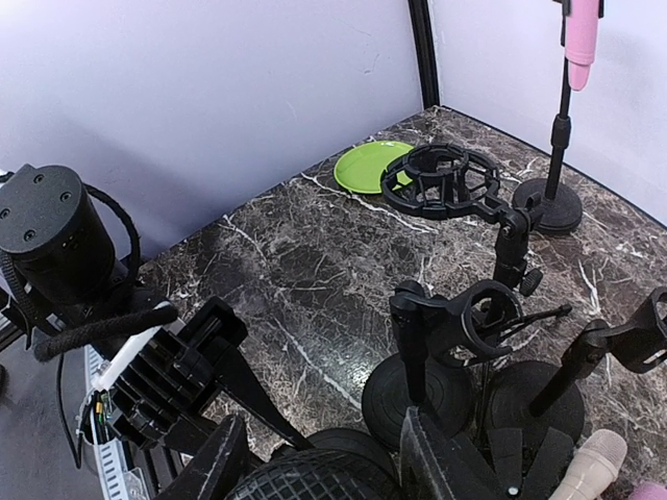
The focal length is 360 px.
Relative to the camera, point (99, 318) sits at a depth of 17.7 centimeters.
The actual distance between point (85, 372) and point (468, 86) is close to 87.4 centimeters.
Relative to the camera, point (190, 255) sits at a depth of 57.1 centimeters.
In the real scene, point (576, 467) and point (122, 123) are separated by 72.2 centimeters, point to point.
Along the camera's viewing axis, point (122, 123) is 49.0 centimeters out.
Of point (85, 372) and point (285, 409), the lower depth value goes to point (285, 409).
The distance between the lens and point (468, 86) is 64.5 centimeters.
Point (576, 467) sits 21.2 centimeters from the camera.
